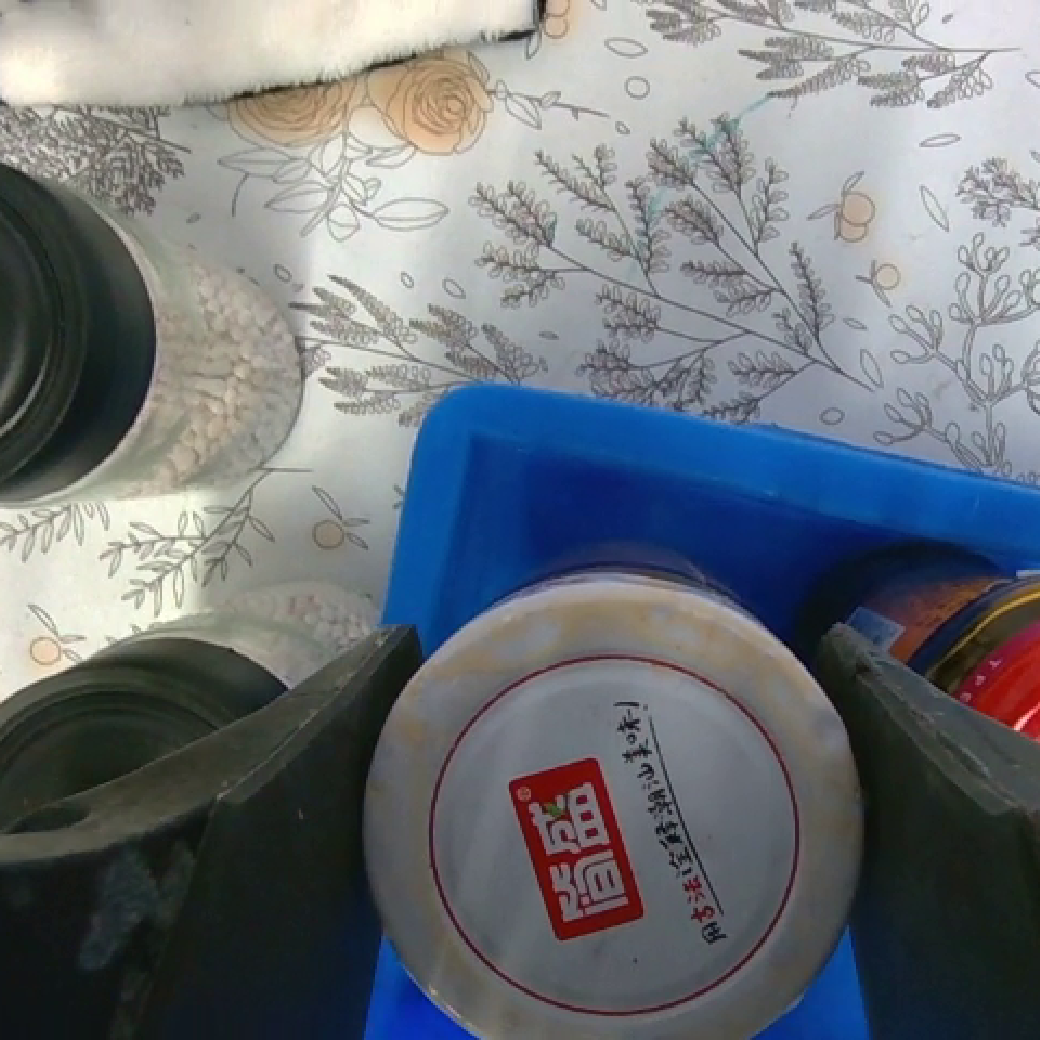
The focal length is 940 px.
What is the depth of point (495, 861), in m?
0.105
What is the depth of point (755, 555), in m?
0.233
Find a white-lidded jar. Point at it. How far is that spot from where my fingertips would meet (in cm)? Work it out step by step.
Where the fingertips would meet: pixel (617, 646), depth ≈ 14.9 cm
White-lidded jar: pixel (616, 791), depth ≈ 10.5 cm
Forward = object depth − fingertip depth = 10.5 − 14.9 = -4.4 cm
Right of the fingertips ≈ 0.0 cm
Down from the fingertips ≈ 1.1 cm
Total distance = √(forward² + right² + down²) = √((-4.4)² + 0.0² + 1.1²) = 4.5 cm
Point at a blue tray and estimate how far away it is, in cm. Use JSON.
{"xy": [553, 475], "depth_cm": 18.7}
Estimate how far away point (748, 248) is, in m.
0.260
